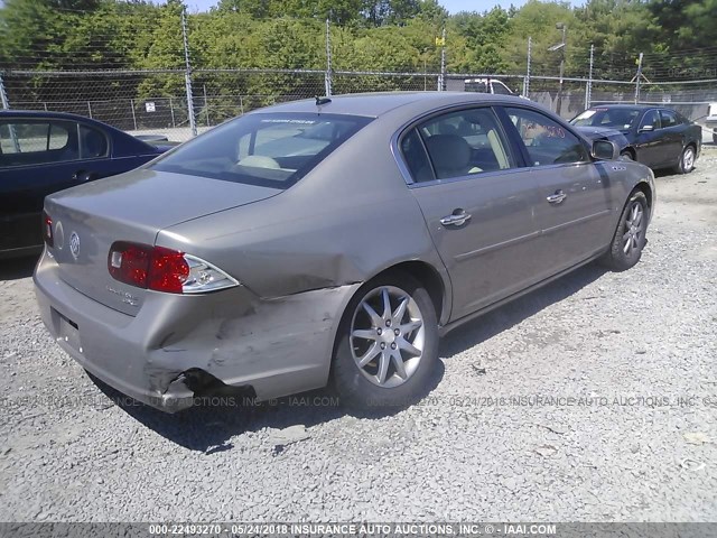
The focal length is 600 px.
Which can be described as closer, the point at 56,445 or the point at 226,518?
the point at 226,518

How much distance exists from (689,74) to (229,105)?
3168 centimetres

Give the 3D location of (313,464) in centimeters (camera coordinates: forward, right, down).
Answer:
(278, -21, 90)

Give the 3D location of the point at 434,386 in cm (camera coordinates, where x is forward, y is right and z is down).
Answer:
(350, 44, 68)

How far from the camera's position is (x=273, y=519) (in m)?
2.44

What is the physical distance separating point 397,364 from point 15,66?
16.3 metres

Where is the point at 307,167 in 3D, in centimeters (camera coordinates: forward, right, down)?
(297, -25, -50)

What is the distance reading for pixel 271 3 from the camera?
73.4 meters

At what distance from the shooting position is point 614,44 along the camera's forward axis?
48.0 metres

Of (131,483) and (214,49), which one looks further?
(214,49)

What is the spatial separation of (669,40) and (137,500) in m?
51.2

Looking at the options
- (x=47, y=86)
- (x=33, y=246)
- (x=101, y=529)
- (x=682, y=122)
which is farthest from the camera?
(x=47, y=86)

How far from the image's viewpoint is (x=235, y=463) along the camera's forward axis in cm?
279

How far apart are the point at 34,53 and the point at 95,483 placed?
53.5 ft

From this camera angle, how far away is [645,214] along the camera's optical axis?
557 centimetres

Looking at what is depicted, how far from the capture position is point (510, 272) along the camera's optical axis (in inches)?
151

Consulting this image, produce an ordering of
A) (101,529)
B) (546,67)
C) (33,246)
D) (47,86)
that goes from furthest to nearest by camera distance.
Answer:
(546,67), (47,86), (33,246), (101,529)

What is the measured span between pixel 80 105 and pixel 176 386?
1521cm

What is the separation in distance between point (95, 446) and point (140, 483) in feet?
1.39

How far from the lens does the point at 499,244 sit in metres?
3.66

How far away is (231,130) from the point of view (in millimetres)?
3838

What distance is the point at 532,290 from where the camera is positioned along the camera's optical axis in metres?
4.13
